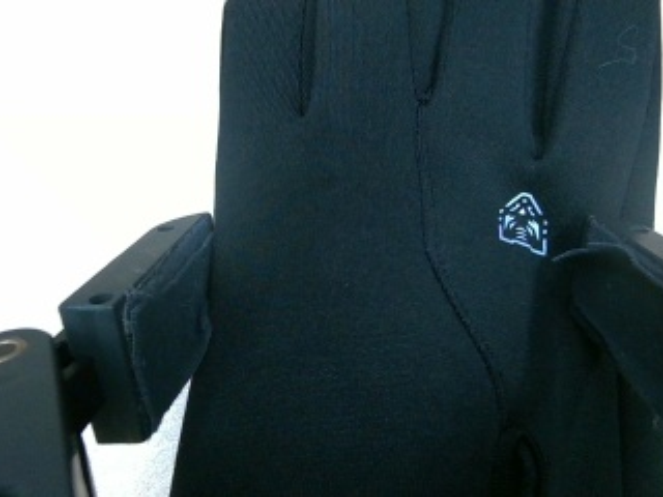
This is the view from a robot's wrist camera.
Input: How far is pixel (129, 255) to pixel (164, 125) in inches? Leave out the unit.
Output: 2.1
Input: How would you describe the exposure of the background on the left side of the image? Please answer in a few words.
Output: Very bright and overexposed.
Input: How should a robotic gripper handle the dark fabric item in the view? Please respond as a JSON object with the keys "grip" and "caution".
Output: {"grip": "Pinch a fold of the fabric gently but firmly between the jaws.", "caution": "Avoid pulling sharply on the seams or snagging the material."}
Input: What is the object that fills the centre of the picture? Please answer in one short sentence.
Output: It is a dark fabric glove.
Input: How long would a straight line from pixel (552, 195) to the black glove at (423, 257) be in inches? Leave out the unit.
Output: 1.3
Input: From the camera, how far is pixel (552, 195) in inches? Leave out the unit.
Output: 3.9
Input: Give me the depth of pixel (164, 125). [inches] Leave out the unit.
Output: 4.8
